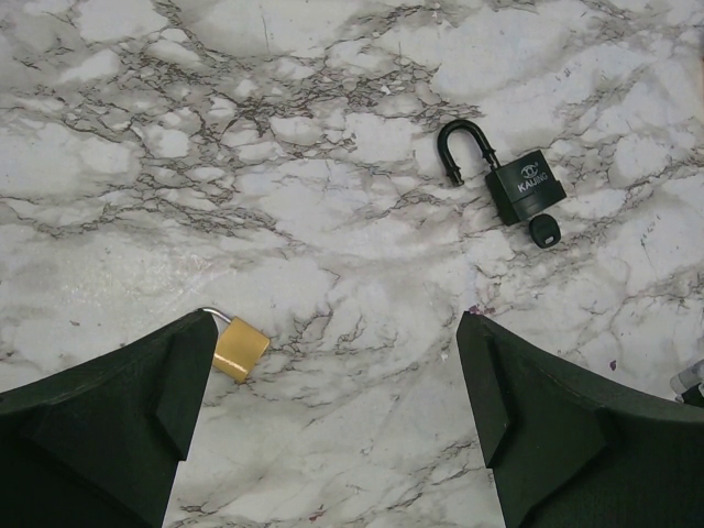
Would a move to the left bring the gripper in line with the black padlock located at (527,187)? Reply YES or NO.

NO

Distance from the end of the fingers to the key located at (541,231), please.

Approx. 27.2 cm

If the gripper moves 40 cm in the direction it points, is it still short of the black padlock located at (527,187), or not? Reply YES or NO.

NO

